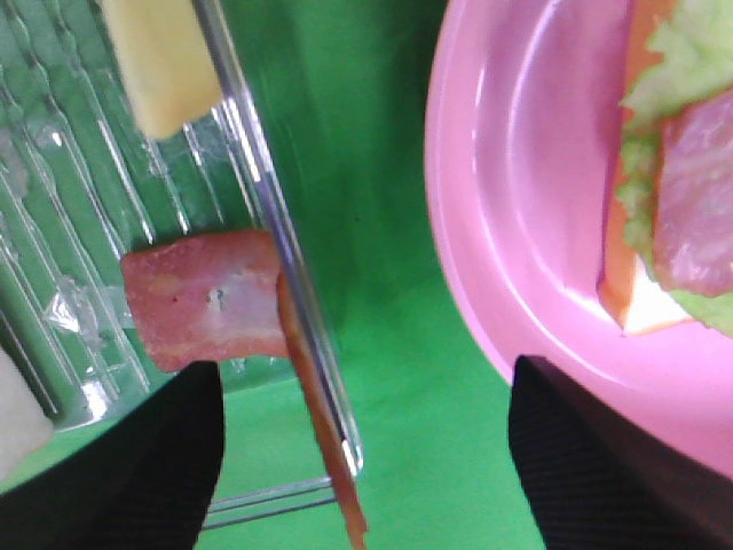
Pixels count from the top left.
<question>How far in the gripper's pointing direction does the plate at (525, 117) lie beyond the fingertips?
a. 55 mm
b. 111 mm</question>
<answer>a</answer>
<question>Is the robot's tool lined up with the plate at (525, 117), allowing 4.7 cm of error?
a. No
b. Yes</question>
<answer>a</answer>
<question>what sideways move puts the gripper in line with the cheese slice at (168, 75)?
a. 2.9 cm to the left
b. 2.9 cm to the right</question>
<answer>a</answer>
